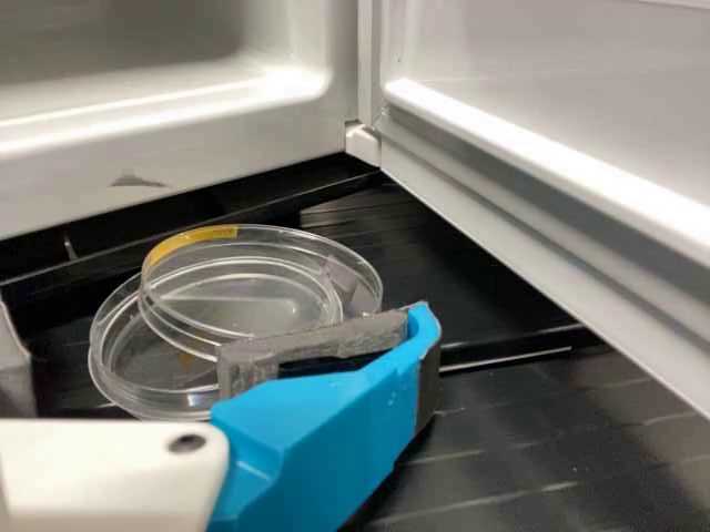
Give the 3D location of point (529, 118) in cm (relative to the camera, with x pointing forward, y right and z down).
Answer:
(15.1, 5.3, -4.4)

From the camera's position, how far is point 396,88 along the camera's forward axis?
21.1 centimetres

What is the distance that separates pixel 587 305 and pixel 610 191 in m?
0.040

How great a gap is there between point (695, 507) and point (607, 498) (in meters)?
0.024

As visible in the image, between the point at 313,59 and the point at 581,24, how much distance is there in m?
0.163

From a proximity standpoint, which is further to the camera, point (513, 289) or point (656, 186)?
point (513, 289)

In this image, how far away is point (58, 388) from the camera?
0.599 ft

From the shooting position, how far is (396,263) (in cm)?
25.5

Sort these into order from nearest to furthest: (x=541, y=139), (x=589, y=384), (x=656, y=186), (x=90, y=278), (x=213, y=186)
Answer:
(x=656, y=186), (x=541, y=139), (x=589, y=384), (x=90, y=278), (x=213, y=186)

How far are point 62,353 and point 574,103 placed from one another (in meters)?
0.203

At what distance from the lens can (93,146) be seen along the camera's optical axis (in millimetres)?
208

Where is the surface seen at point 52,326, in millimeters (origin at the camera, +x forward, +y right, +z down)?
(215, -129, 27)

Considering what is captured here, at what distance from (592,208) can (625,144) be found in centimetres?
1.7

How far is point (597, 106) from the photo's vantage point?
12.7cm

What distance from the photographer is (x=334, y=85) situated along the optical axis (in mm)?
260

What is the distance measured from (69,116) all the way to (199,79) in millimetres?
82

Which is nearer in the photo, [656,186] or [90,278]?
[656,186]

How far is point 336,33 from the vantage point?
247mm

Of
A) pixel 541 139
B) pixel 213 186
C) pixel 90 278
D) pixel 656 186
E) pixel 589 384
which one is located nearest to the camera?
pixel 656 186

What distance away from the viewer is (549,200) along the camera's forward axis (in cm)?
14.6

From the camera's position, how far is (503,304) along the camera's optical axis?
224mm

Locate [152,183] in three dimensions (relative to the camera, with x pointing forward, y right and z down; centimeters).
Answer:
(22.8, -9.2, -3.6)

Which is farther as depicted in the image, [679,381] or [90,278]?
[90,278]
